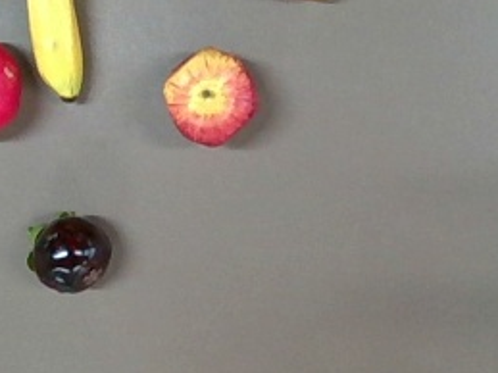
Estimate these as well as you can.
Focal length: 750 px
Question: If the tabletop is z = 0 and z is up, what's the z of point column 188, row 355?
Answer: Approx. 0.000 meters

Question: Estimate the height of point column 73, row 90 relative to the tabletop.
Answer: Approx. 0.024 meters

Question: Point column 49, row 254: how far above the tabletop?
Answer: Approx. 0.049 meters

